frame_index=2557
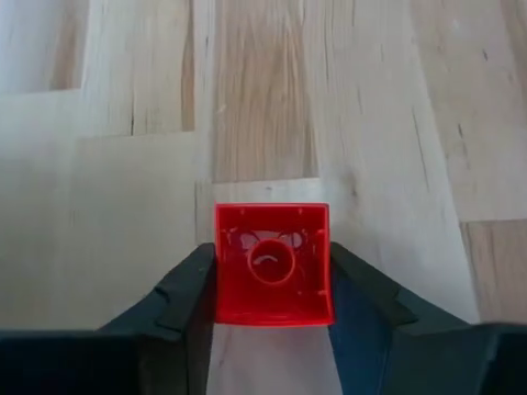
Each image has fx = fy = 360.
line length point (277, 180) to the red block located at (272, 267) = 3.6 cm
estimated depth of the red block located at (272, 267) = 9.8 cm
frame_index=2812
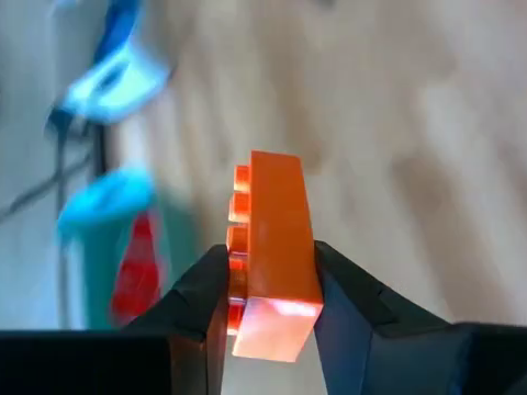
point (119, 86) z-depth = 42.2 cm
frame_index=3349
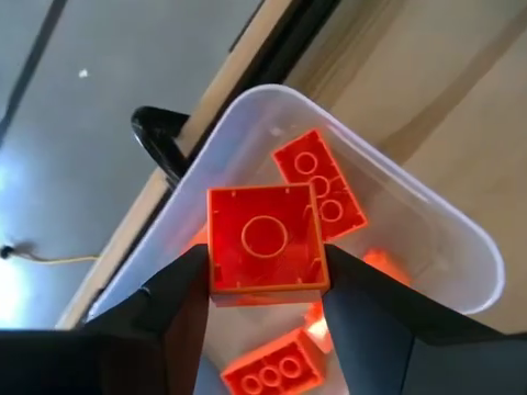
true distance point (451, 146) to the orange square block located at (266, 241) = 16.2 cm
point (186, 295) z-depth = 7.2 cm
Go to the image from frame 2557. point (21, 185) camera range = 12.4 cm
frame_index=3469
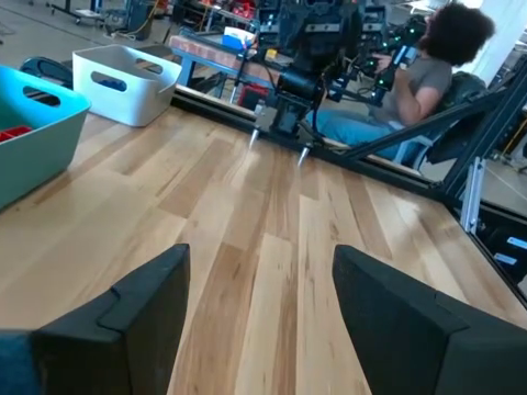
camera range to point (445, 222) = 66.2 cm
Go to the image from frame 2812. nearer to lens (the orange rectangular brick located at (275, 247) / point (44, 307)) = The orange rectangular brick located at (275, 247)
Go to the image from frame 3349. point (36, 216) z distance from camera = 125.0 cm
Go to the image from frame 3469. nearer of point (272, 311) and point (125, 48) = Point (272, 311)
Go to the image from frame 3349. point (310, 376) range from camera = 21.8 cm
